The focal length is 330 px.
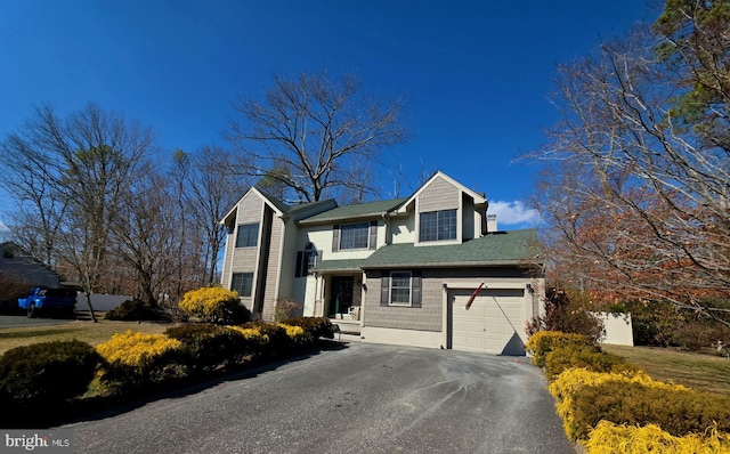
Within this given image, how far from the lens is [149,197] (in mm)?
20125

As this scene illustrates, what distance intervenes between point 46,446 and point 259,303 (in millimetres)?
14392

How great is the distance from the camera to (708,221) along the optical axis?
3629 mm

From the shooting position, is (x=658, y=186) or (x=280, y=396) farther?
(x=280, y=396)

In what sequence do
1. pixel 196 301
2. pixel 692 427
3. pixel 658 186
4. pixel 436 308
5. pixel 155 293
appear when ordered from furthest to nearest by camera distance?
pixel 155 293 → pixel 196 301 → pixel 436 308 → pixel 658 186 → pixel 692 427

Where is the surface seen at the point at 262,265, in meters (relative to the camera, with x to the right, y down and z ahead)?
(-5.88, 2.20, 18.78)

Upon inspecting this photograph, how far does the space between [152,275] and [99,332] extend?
7091 mm

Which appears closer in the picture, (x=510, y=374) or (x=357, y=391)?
(x=357, y=391)

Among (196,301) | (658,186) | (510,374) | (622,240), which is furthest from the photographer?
(196,301)

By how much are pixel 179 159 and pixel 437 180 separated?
23.8 metres

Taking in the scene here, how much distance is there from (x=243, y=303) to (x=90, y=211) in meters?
10.1

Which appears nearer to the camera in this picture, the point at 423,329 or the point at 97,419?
the point at 97,419

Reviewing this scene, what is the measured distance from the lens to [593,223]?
7.16 metres

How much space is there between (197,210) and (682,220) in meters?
31.2

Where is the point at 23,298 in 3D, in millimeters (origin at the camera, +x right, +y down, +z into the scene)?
(-22866, 4772, 21812)

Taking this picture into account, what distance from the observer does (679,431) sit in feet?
9.93

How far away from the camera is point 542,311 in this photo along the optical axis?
11.3 m

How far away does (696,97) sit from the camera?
6.75 meters

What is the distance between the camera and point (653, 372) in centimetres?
876

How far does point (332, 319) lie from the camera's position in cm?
1655

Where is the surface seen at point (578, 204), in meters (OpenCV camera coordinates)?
(4.41, -0.46, 6.72)

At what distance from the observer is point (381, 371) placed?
851cm

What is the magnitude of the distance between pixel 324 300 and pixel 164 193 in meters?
13.5
